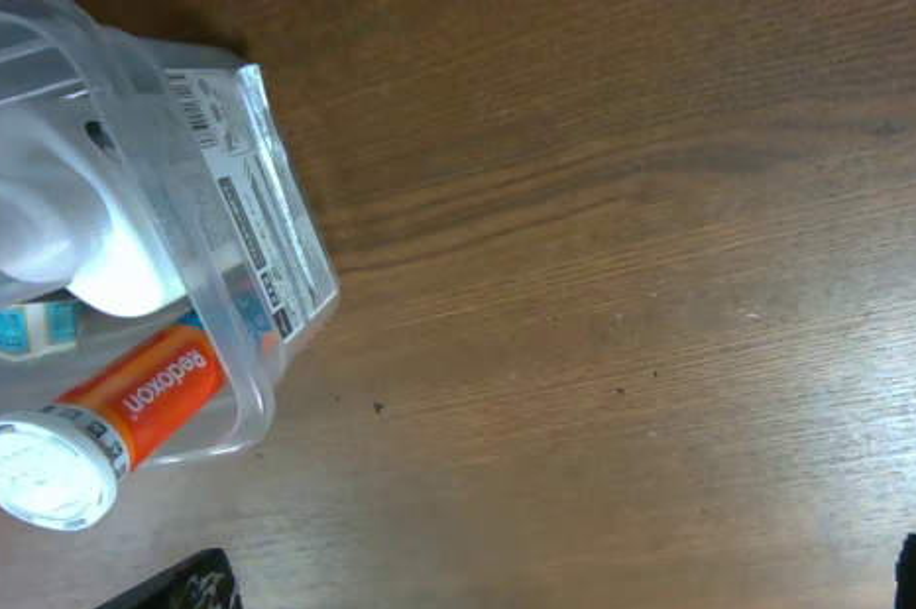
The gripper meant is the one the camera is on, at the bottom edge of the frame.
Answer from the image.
Tell me the sideways offset of the container at (10, 55) relative to the end effector. Answer in a sentence. The left/right displacement of the container at (10, 55) relative to the tool tip is 141 mm left.
If the gripper moves 230 mm in the direction it points, is it still short of the container at (10, 55), or not? Yes or no? no
